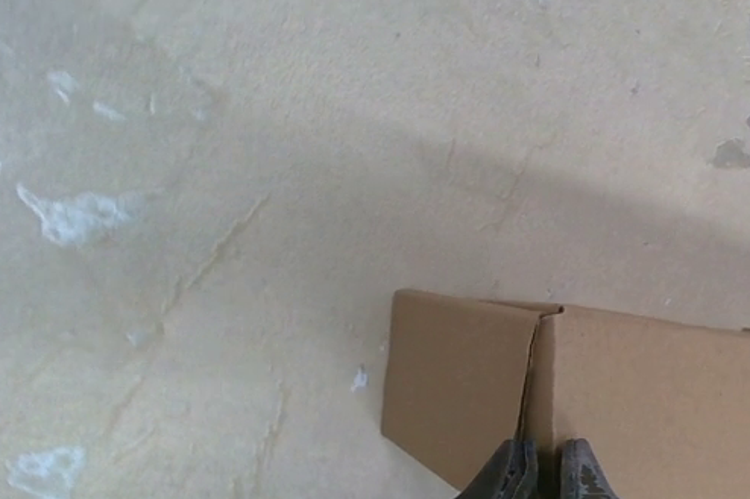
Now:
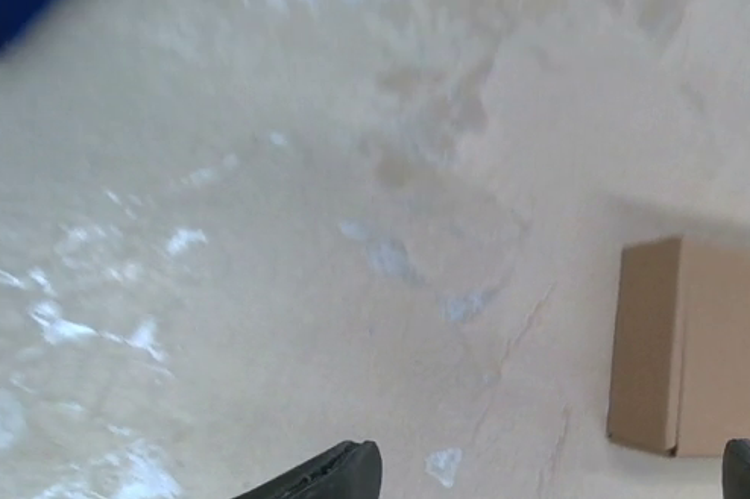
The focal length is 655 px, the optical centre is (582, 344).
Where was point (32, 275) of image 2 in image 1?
out of view
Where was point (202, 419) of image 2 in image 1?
out of view
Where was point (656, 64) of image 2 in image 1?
out of view
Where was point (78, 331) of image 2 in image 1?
out of view
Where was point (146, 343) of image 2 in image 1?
out of view
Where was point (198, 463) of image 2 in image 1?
out of view
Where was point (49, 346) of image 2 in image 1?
out of view
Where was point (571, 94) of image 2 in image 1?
out of view
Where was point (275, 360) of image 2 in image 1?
out of view
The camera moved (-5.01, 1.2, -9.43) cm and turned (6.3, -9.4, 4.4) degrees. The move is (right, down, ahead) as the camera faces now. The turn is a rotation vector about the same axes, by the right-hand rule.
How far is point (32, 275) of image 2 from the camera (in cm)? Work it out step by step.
In image 1: out of view, so can't triangulate
Depth: about 21.9 cm
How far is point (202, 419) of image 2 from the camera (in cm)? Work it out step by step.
In image 1: out of view, so can't triangulate
Depth: about 24.3 cm
